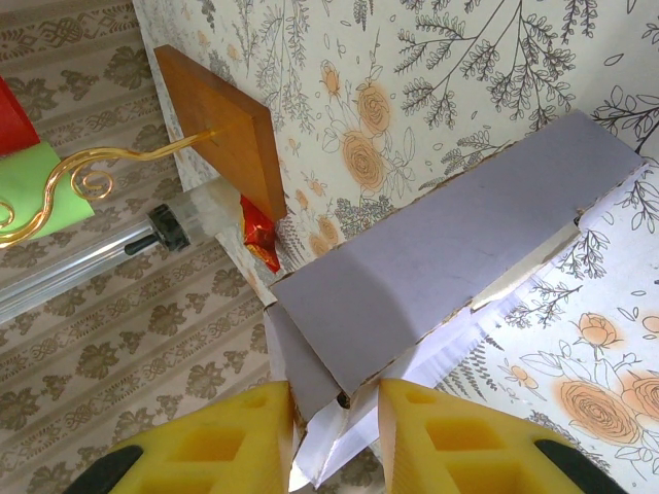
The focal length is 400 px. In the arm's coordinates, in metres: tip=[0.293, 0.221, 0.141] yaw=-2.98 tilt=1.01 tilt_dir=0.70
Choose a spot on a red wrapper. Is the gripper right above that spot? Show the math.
Red wrapper: at (259, 236)
Where the gripper would land: (349, 390)
Offset right in the picture ≈ -0.251 m
Offset up in the picture ≈ -0.235 m (measured parallel to the ground, though from here the point appears above the landing spot)
Picture right, in the arm's axes = (cos(yaw), sin(yaw)) = (cos(-2.98), sin(-2.98)) = (-0.987, -0.161)
Picture up, in the arm's axes = (-sin(yaw), cos(yaw)) = (0.161, -0.987)
Move = offset right × picture right + offset up × picture up = -0.251 × (-0.987, -0.161) + (-0.235) × (0.161, -0.987) = (0.210, 0.272) m
Goal = tip + move = (0.293, 0.221) + (0.210, 0.272) = (0.503, 0.493) m
Length of the move = √(0.210² + 0.272²) = 0.344 m
Lined up (within 0.02 m)? 0.344 ≥ 0.02, so no
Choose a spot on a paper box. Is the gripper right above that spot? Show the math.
Paper box: at (392, 304)
Where the gripper would land: (349, 390)
Offset right in the picture ≈ -0.006 m (measured parallel to the ground, though from here the point appears right of the landing spot)
Offset up in the picture ≈ 0.014 m
Picture right, in the arm's axes = (cos(yaw), sin(yaw)) = (cos(-2.98), sin(-2.98)) = (-0.987, -0.161)
Picture up, in the arm's axes = (-sin(yaw), cos(yaw)) = (0.161, -0.987)
Move = offset right × picture right + offset up × picture up = -0.006 × (-0.987, -0.161) + 0.014 × (0.161, -0.987) = (0.008, -0.013) m
Goal = tip + move = (0.293, 0.221) + (0.008, -0.013) = (0.301, 0.208) m
Length of the move = √(0.008² + (-0.013)²) = 0.015 m
Lined up (within 0.02 m)? 0.015 < 0.02, so yes
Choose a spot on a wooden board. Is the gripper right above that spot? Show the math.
Wooden board: at (207, 102)
Where the gripper would land: (349, 390)
Offset right in the picture ≈ -0.334 m
Offset up in the picture ≈ -0.117 m (measured parallel to the ground, though from here the point appears above the landing spot)
Picture right, in the arm's axes = (cos(yaw), sin(yaw)) = (cos(-2.98), sin(-2.98)) = (-0.987, -0.161)
Picture up, in the arm's axes = (-sin(yaw), cos(yaw)) = (0.161, -0.987)
Move = offset right × picture right + offset up × picture up = -0.334 × (-0.987, -0.161) + (-0.117) × (0.161, -0.987) = (0.311, 0.169) m
Goal = tip + move = (0.293, 0.221) + (0.311, 0.169) = (0.604, 0.390) m
Length of the move = √(0.311² + 0.169²) = 0.354 m
Lined up (within 0.02 m)? 0.354 ≥ 0.02, so no
